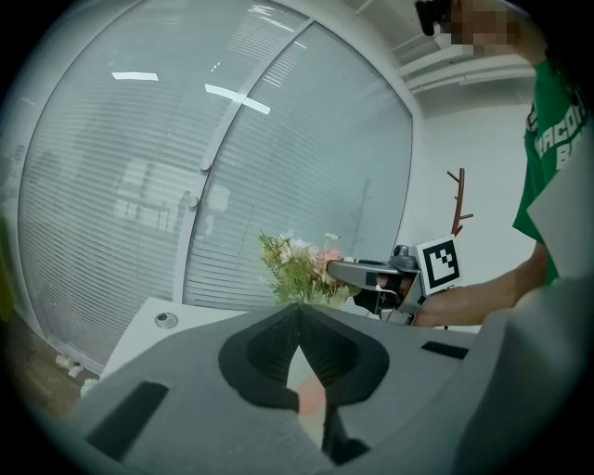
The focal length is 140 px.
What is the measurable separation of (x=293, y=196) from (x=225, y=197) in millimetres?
232

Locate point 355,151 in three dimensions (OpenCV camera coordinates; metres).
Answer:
(0.282, -0.408, 0.587)

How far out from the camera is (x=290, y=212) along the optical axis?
499 mm

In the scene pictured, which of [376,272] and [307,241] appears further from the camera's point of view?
[307,241]

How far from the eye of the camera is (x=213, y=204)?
38.0 centimetres

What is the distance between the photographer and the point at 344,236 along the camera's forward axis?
25.05 inches

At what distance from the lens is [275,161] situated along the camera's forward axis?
0.440 meters

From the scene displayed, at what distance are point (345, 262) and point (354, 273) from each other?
25 millimetres

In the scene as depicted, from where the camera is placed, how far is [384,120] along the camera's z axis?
2.170ft

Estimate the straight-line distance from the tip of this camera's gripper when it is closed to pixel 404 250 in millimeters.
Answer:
191

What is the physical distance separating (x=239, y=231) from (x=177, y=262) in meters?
0.218

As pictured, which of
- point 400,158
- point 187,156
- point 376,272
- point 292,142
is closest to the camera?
point 376,272

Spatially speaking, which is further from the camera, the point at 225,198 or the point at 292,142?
the point at 292,142

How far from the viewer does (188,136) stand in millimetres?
298

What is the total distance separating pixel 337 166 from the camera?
553mm

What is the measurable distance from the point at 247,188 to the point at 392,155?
908 mm

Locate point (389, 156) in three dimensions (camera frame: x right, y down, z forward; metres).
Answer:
(0.575, -0.501, 0.714)

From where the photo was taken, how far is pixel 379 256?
807 millimetres

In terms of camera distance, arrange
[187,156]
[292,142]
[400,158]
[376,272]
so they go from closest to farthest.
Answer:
[376,272] < [187,156] < [292,142] < [400,158]

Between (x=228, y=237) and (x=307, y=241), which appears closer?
(x=228, y=237)

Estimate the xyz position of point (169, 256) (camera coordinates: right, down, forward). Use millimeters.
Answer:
(-385, 61, 334)

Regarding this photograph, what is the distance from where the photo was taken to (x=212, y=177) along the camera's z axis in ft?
1.189

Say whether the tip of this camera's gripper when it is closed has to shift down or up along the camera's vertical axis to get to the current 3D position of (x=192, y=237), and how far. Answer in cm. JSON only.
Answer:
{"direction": "up", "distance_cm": 5.1}

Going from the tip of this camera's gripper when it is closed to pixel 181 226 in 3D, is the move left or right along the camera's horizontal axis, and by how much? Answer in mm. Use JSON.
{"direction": "left", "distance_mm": 343}

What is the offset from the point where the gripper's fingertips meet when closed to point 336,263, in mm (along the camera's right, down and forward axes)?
(53, -12, 101)

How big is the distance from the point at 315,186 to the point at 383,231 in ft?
1.822

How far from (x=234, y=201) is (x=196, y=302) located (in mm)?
369
